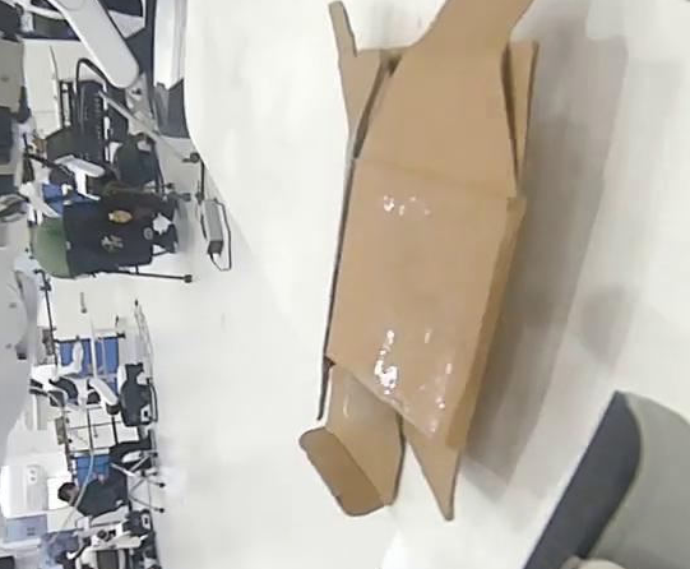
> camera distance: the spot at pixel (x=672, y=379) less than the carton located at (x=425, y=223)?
Yes
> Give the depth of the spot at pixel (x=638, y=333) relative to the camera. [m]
About 0.178 m
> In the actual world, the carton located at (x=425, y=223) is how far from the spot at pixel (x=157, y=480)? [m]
About 4.703 m
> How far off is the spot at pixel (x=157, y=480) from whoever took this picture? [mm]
About 4430 mm
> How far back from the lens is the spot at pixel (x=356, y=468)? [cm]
About 29.7 cm
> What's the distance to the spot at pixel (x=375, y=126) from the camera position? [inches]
About 8.9 in
